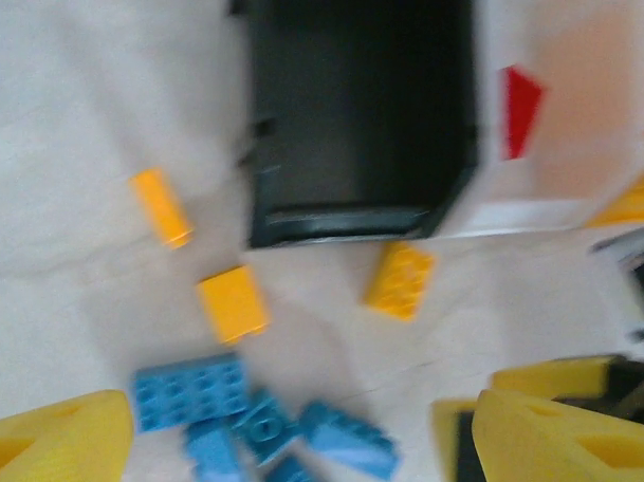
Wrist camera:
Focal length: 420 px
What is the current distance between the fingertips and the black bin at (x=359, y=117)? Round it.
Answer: About 9 inches
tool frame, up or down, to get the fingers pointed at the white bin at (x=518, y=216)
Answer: Down
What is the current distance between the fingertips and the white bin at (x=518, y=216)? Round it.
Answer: About 9 inches
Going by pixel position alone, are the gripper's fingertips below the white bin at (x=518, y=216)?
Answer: Yes
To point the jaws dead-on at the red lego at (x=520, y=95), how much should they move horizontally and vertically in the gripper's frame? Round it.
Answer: Right by 5 inches, up by 2 inches
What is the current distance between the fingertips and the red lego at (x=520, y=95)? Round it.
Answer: About 10 inches
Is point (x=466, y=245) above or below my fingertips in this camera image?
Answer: Above
